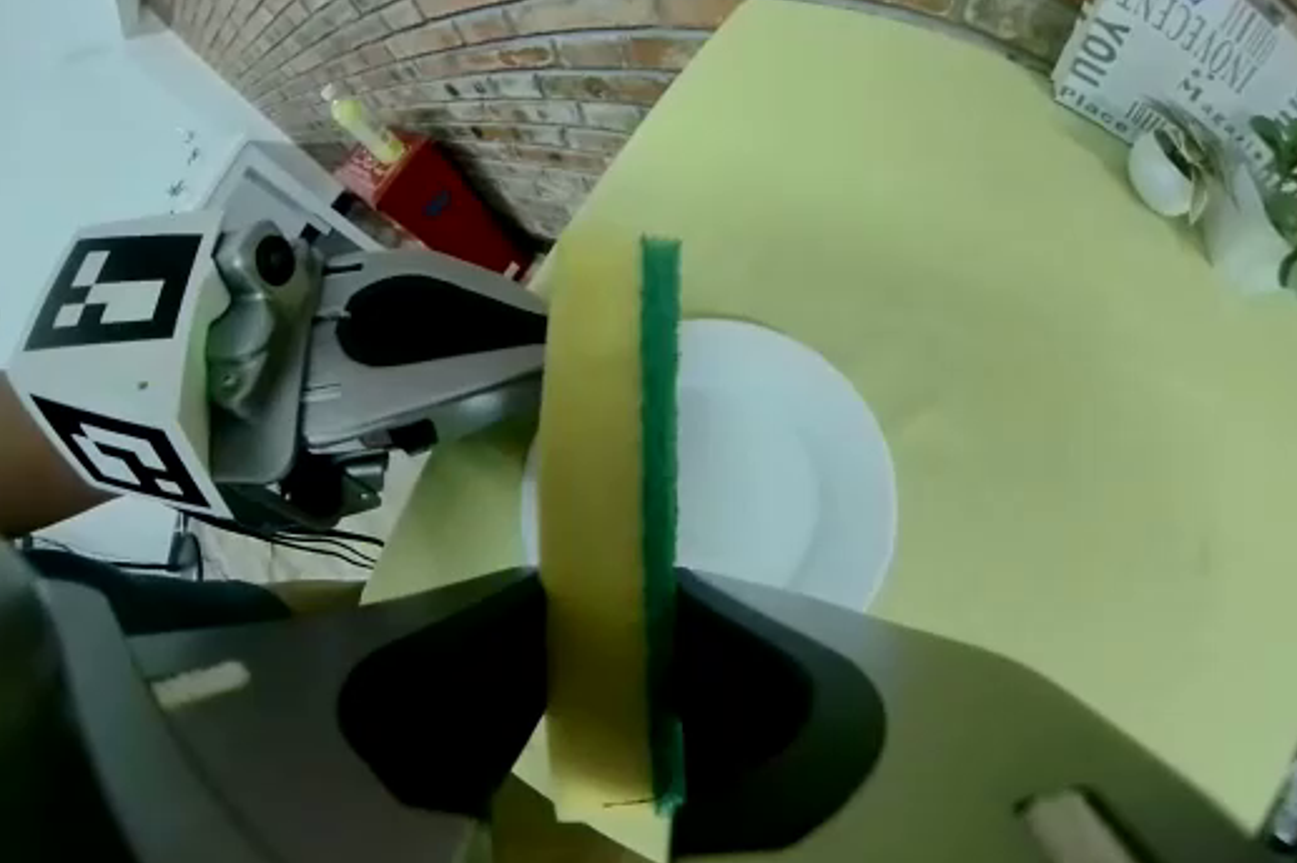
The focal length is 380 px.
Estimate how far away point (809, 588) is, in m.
0.129
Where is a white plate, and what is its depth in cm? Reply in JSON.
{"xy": [786, 475], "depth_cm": 14.6}
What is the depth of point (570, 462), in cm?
9.3
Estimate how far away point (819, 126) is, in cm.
19.6
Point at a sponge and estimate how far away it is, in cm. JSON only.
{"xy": [608, 417], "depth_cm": 9.5}
